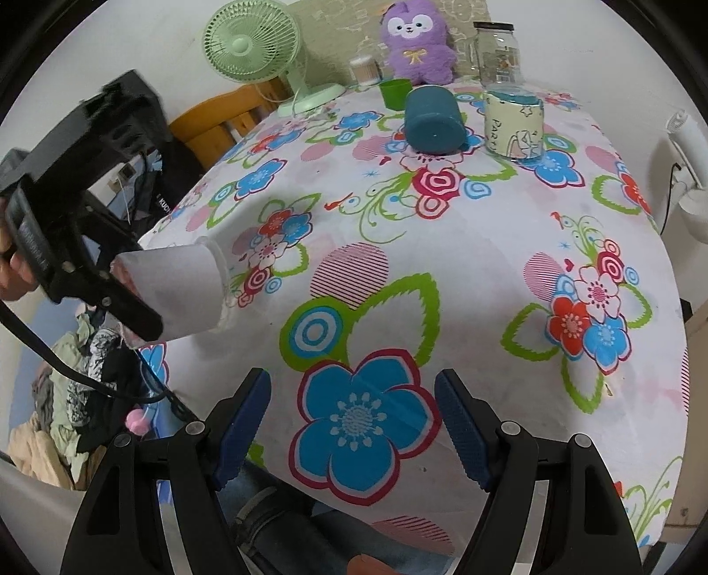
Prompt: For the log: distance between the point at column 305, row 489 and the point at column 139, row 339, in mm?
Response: Approx. 133mm.

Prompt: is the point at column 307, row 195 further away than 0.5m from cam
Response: No.

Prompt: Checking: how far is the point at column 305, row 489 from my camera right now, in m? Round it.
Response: Approx. 0.13m.

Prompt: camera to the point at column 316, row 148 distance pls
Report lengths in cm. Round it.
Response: Approx. 34cm.

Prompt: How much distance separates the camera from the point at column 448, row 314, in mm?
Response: Approx. 158mm.

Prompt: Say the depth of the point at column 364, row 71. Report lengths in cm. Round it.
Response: Approx. 46cm.

